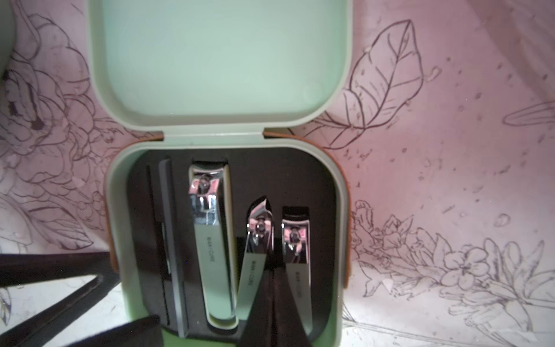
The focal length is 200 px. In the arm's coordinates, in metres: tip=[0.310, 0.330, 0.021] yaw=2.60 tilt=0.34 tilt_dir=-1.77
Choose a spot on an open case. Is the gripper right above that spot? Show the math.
Open case: pixel (116, 210)
Where the gripper would land: (277, 265)
Offset right in the picture ~ -0.074 m
Offset up in the picture ~ 0.032 m
Picture right, in the arm's axes = (cos(yaw), sin(yaw)) = (cos(2.60), sin(2.60)) = (-0.857, 0.516)
Picture up, in the arm's axes = (-sin(yaw), cos(yaw)) = (-0.516, -0.857)
Move = offset right * picture right + offset up * picture up = -0.074 * (-0.857, 0.516) + 0.032 * (-0.516, -0.857) = (0.047, -0.066) m
Target = tip + move = (0.310, 0.330) + (0.047, -0.066) = (0.357, 0.264) m
Distance to move = sqrt(0.047**2 + (-0.066)**2) = 0.081 m
Lined up (within 0.02 m)? 0.081 >= 0.02, so no
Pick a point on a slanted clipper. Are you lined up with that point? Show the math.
Slanted clipper: pixel (258, 234)
Where the gripper would land: (277, 265)
Offset right in the picture ~ -0.008 m
Offset up in the picture ~ 0.023 m
Picture right, in the arm's axes = (cos(yaw), sin(yaw)) = (cos(2.60), sin(2.60)) = (-0.857, 0.516)
Picture up, in the arm's axes = (-sin(yaw), cos(yaw)) = (-0.516, -0.857)
Move = offset right * picture right + offset up * picture up = -0.008 * (-0.857, 0.516) + 0.023 * (-0.516, -0.857) = (-0.005, -0.024) m
Target = tip + move = (0.310, 0.330) + (-0.005, -0.024) = (0.305, 0.306) m
Distance to move = sqrt((-0.005)**2 + (-0.024)**2) = 0.025 m
Lined up (within 0.02 m)? 0.025 >= 0.02, so no
